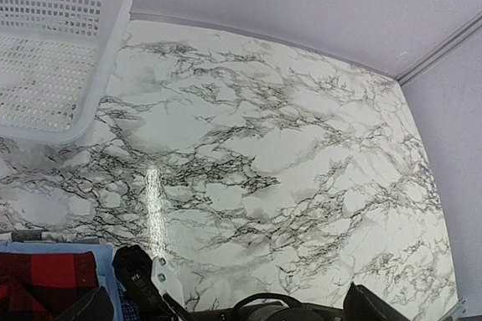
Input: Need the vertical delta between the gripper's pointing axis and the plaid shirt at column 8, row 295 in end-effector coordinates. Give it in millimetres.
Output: 77 mm down
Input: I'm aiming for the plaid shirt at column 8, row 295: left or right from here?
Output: left
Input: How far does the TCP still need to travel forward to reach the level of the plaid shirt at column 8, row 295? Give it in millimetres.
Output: 39 mm
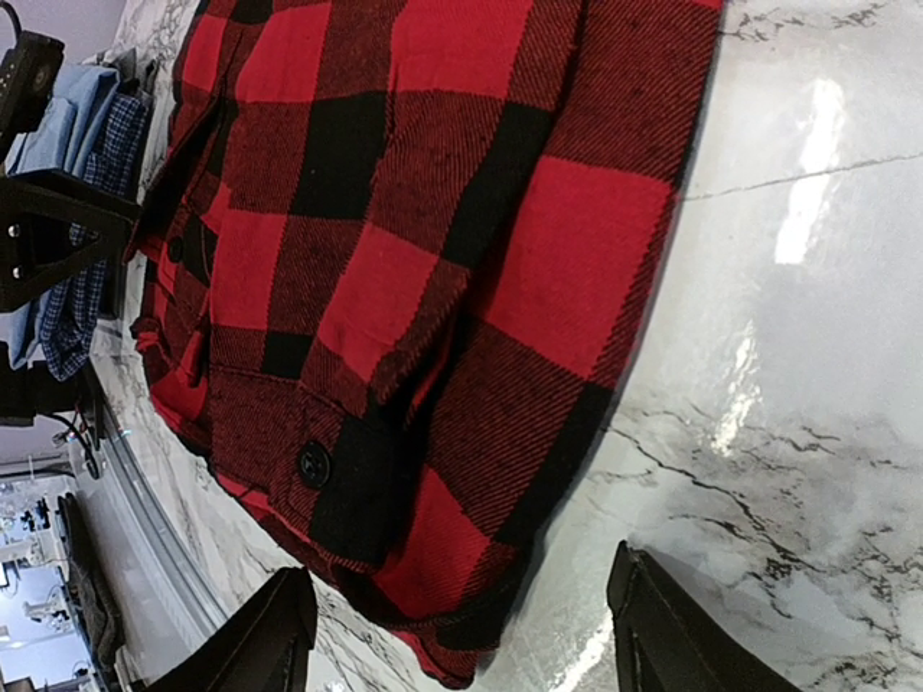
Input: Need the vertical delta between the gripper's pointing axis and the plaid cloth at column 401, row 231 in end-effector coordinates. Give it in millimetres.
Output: 61 mm up
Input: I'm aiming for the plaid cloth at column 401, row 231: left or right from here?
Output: left
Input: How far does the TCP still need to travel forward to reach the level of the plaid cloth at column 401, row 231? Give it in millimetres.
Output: 51 mm
